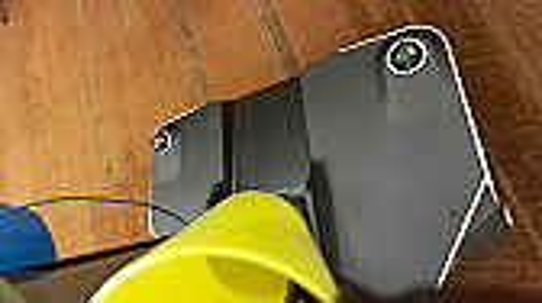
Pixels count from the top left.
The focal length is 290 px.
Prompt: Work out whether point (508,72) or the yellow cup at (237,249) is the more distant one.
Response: Point (508,72).

